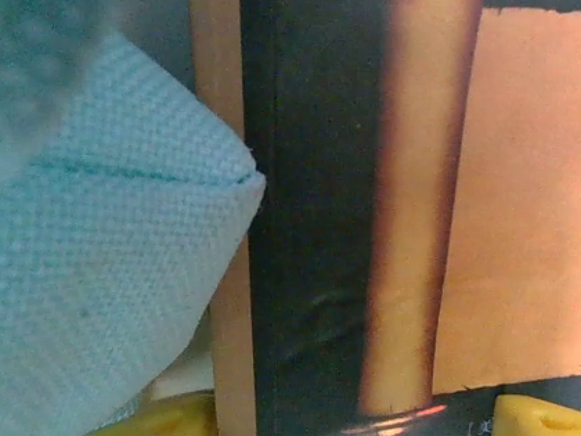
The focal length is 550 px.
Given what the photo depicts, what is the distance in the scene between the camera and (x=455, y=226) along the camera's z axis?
76 mm

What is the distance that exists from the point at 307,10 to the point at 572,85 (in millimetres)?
37

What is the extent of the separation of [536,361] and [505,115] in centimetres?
4.3

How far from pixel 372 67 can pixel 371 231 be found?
22mm

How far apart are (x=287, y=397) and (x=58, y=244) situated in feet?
0.15

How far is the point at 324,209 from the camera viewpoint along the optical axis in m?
0.07

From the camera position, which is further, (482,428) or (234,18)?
(482,428)

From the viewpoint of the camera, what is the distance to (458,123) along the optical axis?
70 mm

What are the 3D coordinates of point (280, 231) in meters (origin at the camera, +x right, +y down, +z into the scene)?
(-0.001, 0.002, 0.073)

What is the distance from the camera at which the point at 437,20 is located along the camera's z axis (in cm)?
6.5

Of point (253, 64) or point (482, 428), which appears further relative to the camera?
point (482, 428)

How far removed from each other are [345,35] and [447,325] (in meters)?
0.05

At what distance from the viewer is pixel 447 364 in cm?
8.5

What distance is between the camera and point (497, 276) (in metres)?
0.08

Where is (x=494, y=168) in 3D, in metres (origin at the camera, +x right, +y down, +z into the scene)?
(0.028, -0.007, 0.073)

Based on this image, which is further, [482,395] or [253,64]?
[482,395]

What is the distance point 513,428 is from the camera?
0.08m

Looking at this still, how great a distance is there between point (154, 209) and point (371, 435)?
0.06 m

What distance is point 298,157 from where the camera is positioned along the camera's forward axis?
69mm

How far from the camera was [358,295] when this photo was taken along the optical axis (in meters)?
0.08

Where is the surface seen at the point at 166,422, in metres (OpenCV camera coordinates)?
(-0.018, 0.030, 0.082)
